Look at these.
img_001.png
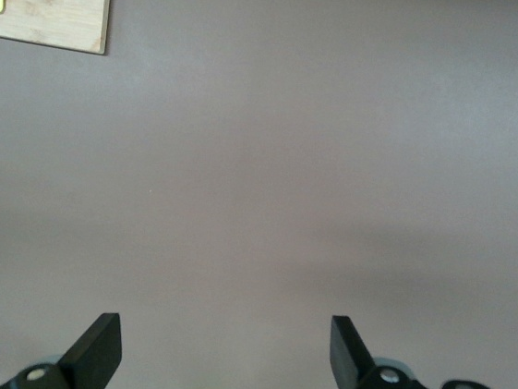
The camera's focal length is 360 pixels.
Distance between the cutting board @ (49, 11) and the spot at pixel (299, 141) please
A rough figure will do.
17 inches.
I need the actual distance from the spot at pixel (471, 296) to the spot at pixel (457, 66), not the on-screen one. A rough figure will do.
15 inches.
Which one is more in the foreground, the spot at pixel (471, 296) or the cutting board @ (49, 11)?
The cutting board @ (49, 11).
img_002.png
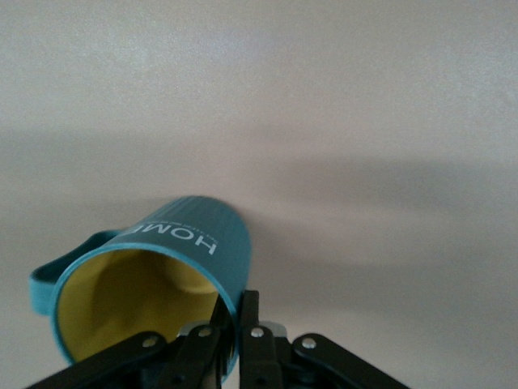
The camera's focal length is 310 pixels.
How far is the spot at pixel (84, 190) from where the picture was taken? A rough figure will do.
9 inches.
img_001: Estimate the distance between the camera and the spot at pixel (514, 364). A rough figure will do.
26 inches.
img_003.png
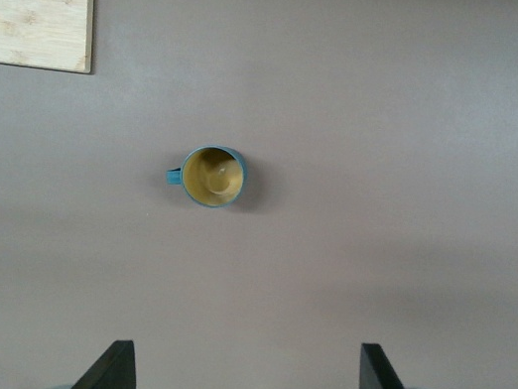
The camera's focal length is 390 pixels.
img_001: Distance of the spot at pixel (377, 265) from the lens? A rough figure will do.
24 inches.
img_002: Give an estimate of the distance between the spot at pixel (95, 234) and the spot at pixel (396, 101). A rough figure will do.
9 inches.
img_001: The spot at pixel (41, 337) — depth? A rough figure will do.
26 inches.
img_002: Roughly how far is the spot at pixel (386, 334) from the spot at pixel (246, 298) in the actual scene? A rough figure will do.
6 inches.
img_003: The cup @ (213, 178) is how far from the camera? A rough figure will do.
24 inches.
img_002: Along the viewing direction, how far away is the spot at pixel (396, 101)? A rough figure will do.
8 inches.
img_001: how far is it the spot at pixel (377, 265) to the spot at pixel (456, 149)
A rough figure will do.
9 inches.
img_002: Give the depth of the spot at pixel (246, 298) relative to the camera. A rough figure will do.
6 inches.
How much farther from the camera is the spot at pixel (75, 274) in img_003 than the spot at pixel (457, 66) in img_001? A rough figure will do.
3 inches.
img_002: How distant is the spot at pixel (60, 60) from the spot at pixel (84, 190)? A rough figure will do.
3 inches.
